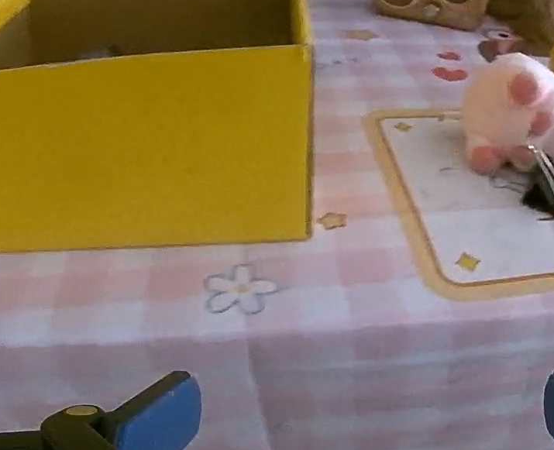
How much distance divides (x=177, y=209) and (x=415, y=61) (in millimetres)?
325

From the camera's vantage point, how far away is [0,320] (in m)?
0.291

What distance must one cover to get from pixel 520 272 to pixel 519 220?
0.049 metres

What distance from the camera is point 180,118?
279 millimetres

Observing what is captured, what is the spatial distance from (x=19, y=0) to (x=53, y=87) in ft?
0.705

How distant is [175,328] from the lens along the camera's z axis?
0.285 meters

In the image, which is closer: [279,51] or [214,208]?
[279,51]

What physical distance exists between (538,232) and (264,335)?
0.592 feet

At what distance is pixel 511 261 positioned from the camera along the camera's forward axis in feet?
1.022

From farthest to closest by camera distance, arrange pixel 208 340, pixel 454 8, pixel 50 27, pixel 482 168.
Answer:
pixel 454 8
pixel 50 27
pixel 482 168
pixel 208 340

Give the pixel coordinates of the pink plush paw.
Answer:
(532,111)

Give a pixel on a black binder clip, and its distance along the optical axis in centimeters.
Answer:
(545, 187), 34.0 centimeters

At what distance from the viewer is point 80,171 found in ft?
0.974

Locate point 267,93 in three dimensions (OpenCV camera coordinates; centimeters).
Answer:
(-0.5, -6.2, 27.2)

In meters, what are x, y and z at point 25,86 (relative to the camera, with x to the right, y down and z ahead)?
(-0.128, -0.068, 0.265)

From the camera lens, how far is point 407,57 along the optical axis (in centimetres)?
54.3

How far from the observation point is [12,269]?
1.052 ft

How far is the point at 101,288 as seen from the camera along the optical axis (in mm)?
308

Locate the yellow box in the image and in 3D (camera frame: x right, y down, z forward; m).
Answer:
(118, 137), at (-0.081, -0.044, 0.284)
